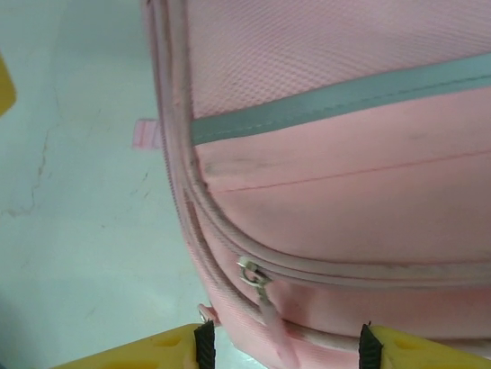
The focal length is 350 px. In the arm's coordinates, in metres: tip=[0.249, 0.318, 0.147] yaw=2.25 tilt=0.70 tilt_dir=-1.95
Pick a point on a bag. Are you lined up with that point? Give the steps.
Bag: at (369, 152)
Spot straight below the gripper: (323, 322)
Offset right in the picture ≈ 0.019 m
Offset up in the picture ≈ 0.057 m
Picture right, in the arm's axes = (cos(yaw), sin(yaw)) = (cos(2.25), sin(2.25)) = (-0.628, 0.778)
Picture up, in the arm's axes = (-sin(yaw), cos(yaw)) = (-0.778, -0.628)
Move = offset right * picture right + offset up * picture up = 0.019 * (-0.628, 0.778) + 0.057 * (-0.778, -0.628) = (-0.056, -0.021) m
Target = tip + move = (0.249, 0.318) + (-0.056, -0.021) = (0.193, 0.297) m
Distance to move = sqrt((-0.056)^2 + (-0.021)^2) = 0.060 m
Lined up (within 0.02 m)? 0.060 >= 0.02, so no
